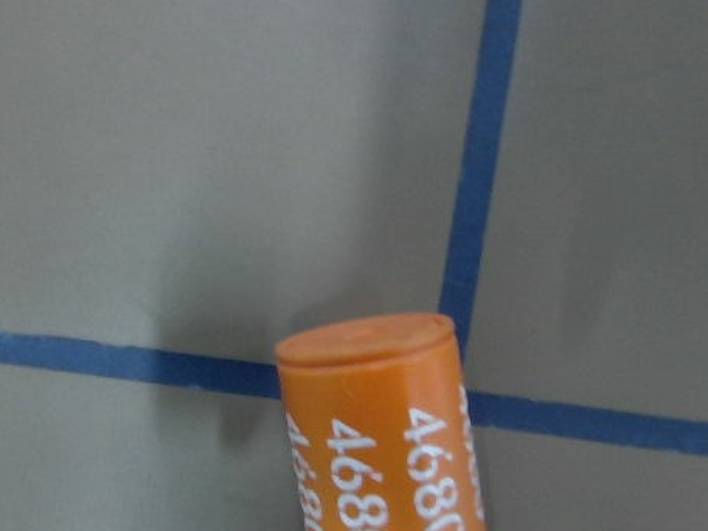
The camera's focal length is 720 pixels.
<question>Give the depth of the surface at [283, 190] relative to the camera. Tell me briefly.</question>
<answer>About 19.9 centimeters.</answer>
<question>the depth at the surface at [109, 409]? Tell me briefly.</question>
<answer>Approximately 19.9 centimeters.</answer>
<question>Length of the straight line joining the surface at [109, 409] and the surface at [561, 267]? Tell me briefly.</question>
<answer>13.3 centimeters</answer>
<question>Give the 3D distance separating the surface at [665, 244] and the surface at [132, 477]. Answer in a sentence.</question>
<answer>They're about 16.4 centimeters apart.</answer>
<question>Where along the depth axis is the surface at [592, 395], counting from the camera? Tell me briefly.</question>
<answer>20.8 centimeters or so.</answer>
